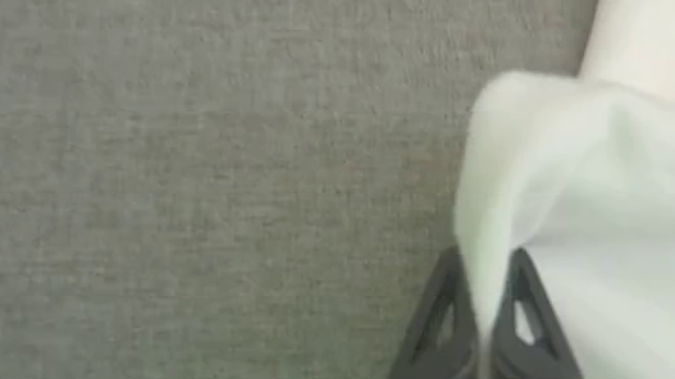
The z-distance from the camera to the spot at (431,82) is 14.5 centimetres.
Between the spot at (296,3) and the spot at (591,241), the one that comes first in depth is the spot at (591,241).
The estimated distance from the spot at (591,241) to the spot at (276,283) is 6.5 centimetres.
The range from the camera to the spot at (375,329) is 12.9 centimetres.
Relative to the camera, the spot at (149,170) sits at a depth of 14.2 centimetres.
